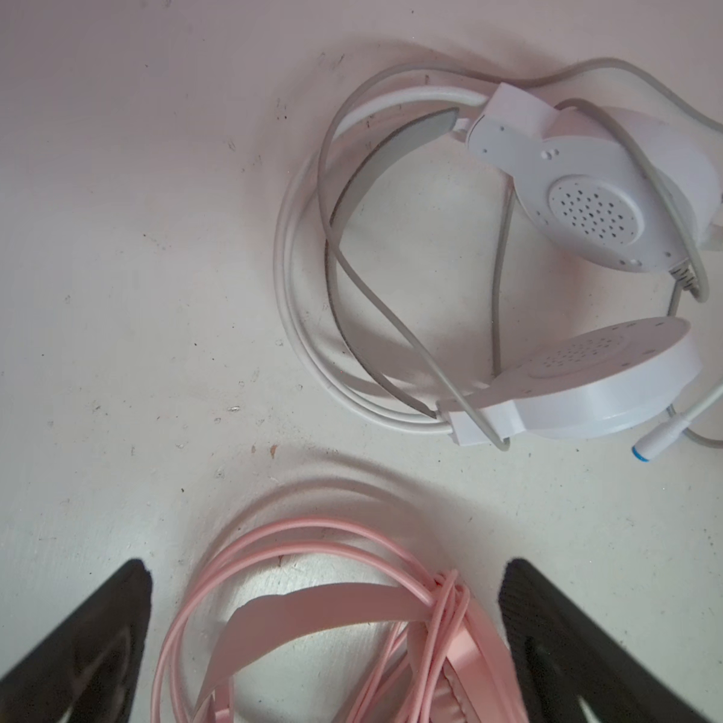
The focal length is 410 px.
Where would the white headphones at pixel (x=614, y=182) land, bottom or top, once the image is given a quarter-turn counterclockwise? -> top
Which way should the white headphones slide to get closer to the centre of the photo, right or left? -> left
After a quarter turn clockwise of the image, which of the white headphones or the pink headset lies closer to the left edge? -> the pink headset
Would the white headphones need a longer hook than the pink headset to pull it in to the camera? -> yes
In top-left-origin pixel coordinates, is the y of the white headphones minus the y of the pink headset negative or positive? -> negative
